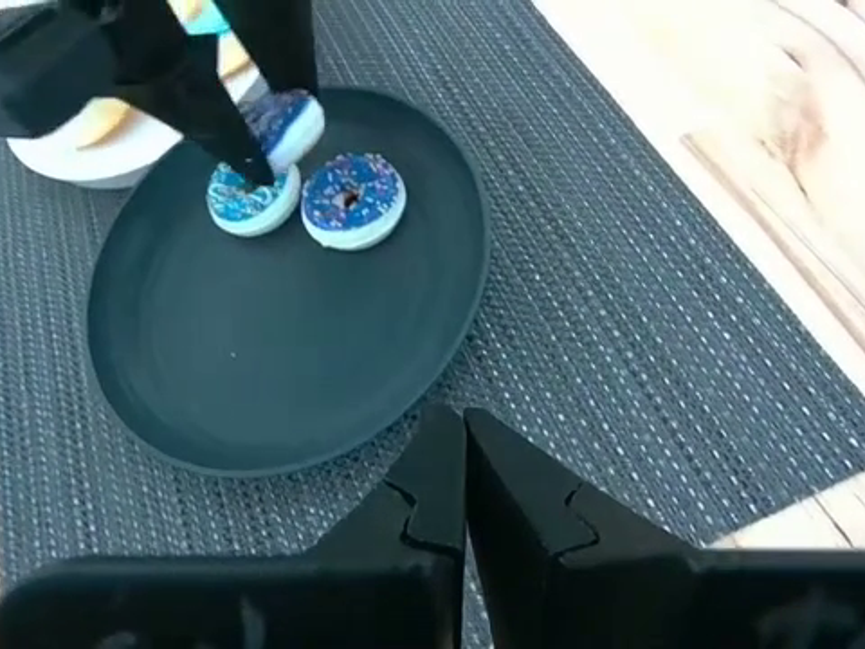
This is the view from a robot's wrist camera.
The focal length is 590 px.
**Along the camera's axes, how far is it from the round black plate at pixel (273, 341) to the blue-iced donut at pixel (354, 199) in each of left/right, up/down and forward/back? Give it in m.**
right by 0.037; up by 0.067; forward by 0.008

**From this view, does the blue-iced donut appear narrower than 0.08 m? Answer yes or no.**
yes

